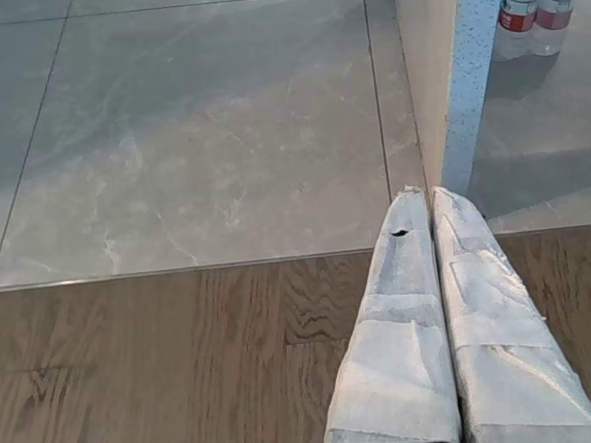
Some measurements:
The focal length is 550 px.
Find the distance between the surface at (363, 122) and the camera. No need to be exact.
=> The camera is 96 centimetres from the surface at (363, 122).
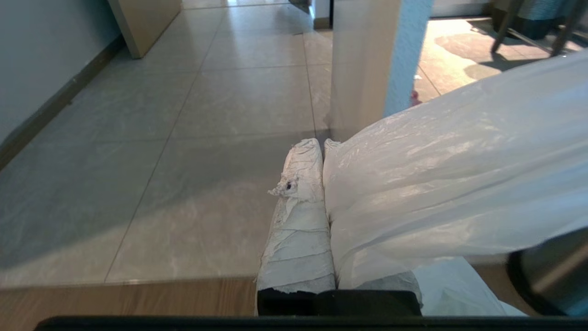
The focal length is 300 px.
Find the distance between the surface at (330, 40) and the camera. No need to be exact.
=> The camera is 195 centimetres from the surface at (330, 40).
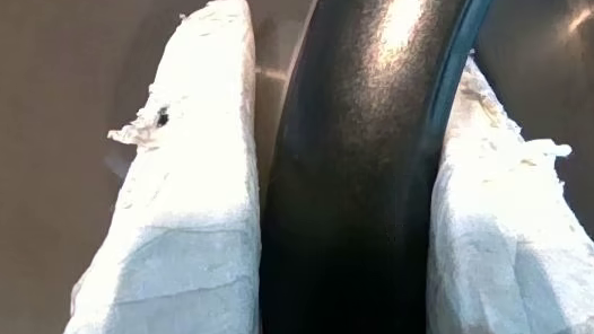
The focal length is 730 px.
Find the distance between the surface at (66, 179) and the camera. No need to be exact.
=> The camera is 48 centimetres from the surface at (66, 179).
